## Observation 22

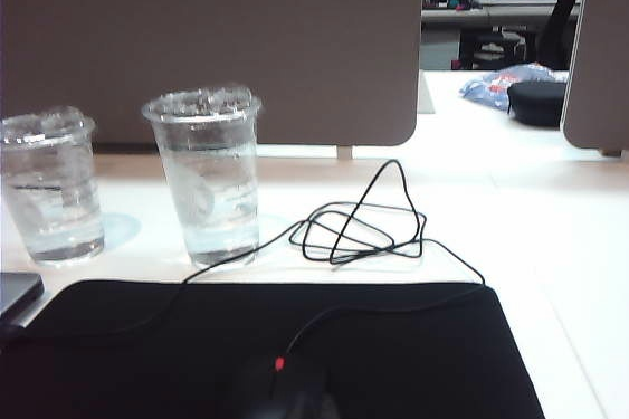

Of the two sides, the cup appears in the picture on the left.
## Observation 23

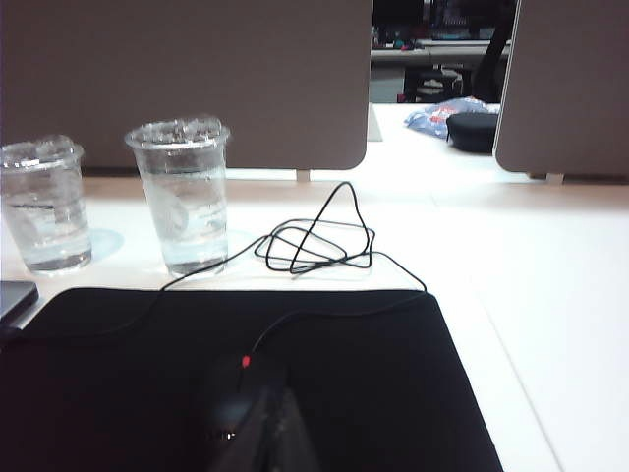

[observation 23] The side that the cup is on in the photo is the left.
